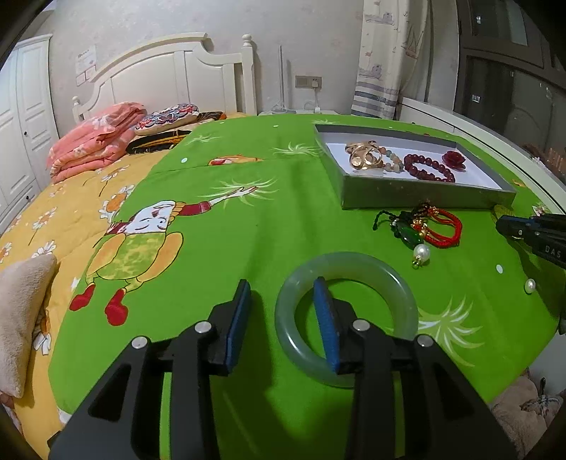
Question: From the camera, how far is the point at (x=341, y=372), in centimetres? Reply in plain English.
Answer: From the viewpoint of this photo, the point at (x=341, y=372) is 6.0 centimetres away.

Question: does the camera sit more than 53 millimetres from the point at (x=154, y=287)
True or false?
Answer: True

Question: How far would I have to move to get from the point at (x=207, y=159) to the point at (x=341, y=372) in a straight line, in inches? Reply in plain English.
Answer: Taking depth into account, the point at (x=207, y=159) and the point at (x=341, y=372) are 11.7 inches apart.

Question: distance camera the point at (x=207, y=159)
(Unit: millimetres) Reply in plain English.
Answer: In camera coordinates, the point at (x=207, y=159) has a depth of 284 millimetres.

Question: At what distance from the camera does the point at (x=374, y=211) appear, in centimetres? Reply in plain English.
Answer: In this image, the depth of the point at (x=374, y=211) is roughly 18.6 centimetres.

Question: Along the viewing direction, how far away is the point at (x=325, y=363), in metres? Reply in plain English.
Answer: Relative to the camera, the point at (x=325, y=363) sits at a depth of 0.083 metres.

